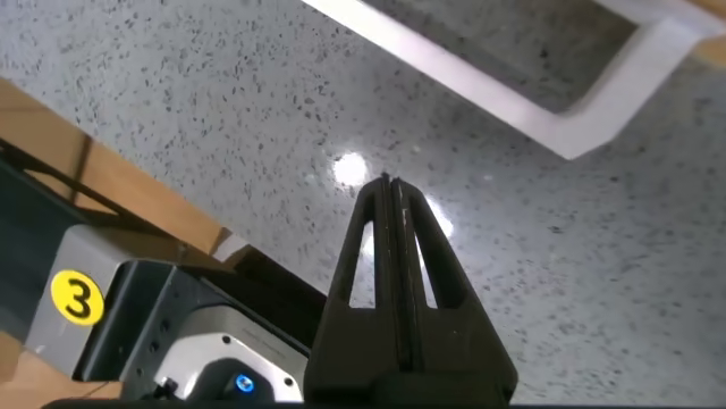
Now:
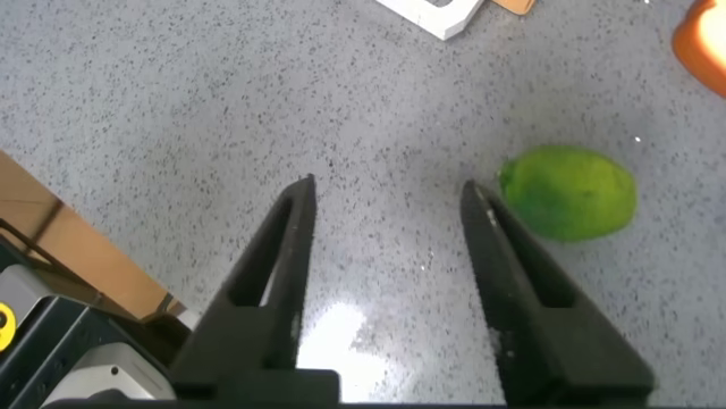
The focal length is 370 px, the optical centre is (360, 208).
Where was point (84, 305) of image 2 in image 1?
[170, 264]
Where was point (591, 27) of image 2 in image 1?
out of view
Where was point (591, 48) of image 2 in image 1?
out of view
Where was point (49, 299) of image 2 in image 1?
[129, 263]
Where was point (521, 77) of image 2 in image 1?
out of view
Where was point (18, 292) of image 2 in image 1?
[93, 260]
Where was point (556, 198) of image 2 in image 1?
out of view
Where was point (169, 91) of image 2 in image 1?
out of view
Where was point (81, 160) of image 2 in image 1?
[111, 83]
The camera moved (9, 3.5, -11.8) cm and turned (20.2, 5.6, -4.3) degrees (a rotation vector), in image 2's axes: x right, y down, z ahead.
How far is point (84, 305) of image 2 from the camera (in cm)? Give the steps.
In image 1: (170, 264)
Lens distortion: small
With the camera's turn undone = (170, 264) rotated by (-20.2, -5.6, 4.3) degrees = (84, 400)
Shift in y = 400 − 305 = 95 px
Pixels from centre = 400 − 208 = 192 px
Depth = (focal length × move down − pixels from centre × move ahead) ÷ shift = (370 × 3.5 − 192 × (-11.8)) ÷ 95 = (1295 − (-2265.6)) ÷ 95 = 3560.6 ÷ 95 = 37.5 cm
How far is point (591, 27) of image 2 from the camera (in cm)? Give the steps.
In image 1: out of view, so can't triangulate
Depth by eye ≈ 28.2 cm
